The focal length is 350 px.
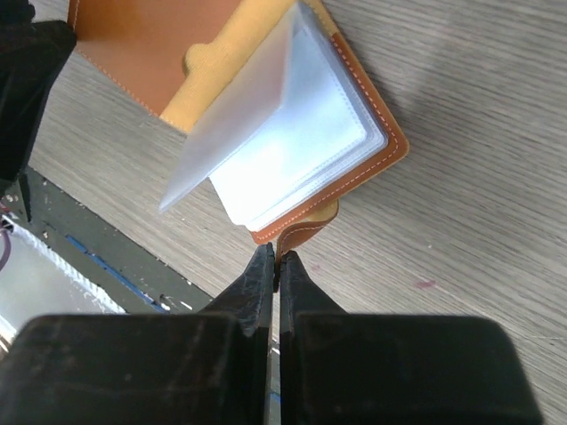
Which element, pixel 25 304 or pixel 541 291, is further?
pixel 25 304

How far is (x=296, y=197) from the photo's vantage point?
6.41 inches

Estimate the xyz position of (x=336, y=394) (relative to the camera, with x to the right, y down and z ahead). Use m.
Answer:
(0.005, 0.016, 0.030)

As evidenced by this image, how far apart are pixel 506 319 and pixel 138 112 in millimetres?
242

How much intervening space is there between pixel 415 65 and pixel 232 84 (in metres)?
0.08

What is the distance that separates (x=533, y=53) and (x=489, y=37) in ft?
0.05

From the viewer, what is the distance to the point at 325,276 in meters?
0.20

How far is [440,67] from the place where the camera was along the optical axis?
0.13 meters

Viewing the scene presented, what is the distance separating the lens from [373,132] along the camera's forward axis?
0.14 metres

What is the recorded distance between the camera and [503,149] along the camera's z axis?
131 millimetres

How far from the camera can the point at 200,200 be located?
23.4 centimetres

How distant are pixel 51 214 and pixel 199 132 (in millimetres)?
287

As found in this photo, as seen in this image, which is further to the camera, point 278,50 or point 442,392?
point 278,50

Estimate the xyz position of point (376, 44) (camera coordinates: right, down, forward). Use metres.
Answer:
(0.037, -0.068, 0.139)

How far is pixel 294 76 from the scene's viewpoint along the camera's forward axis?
14.5 cm

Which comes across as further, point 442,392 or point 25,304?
point 25,304

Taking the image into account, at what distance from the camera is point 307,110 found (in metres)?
0.15

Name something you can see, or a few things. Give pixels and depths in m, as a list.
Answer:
- card holder [372,169]: 0.148 m
